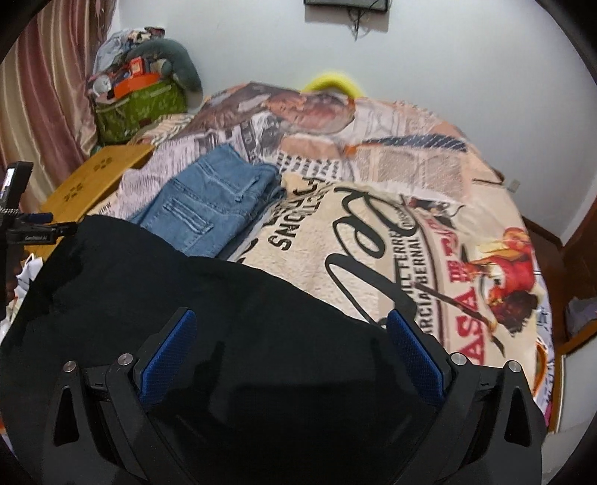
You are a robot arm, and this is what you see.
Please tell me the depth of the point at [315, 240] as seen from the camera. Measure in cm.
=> 21.7 cm.
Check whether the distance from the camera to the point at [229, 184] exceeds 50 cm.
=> No.
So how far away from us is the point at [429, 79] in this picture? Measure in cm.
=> 77.6 cm.
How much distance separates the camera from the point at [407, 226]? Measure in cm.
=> 22.1 cm.
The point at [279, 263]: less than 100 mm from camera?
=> No.
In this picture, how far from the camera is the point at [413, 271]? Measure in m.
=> 0.186 m.
